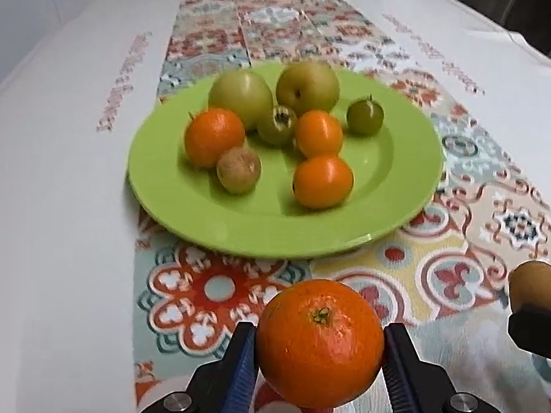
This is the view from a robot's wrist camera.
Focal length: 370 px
For the green plate at pixel column 404, row 214 to come early in a sideways sweep across the picture, which side should the sweep start on, right or left?
Answer:
right
If you covered the half of the photo that does show the part of the green plate at pixel column 404, row 214, which half would stay visible, right or left?
Answer:
left
